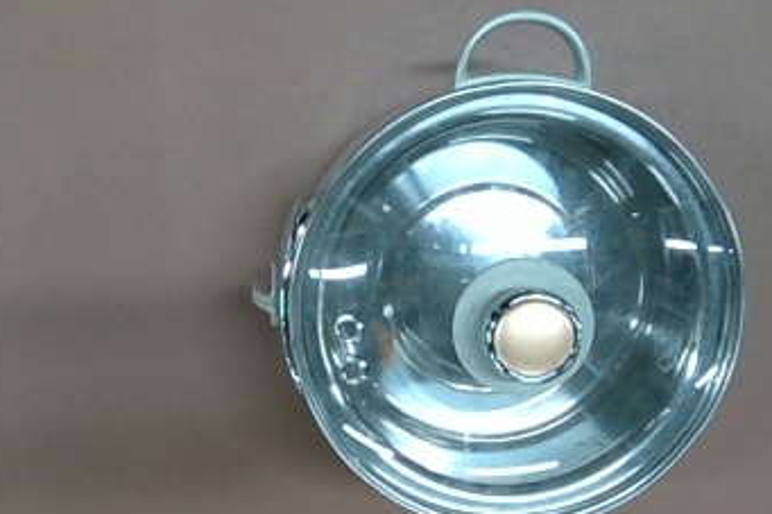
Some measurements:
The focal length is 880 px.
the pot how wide 0.242 metres
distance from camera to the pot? 0.411 metres
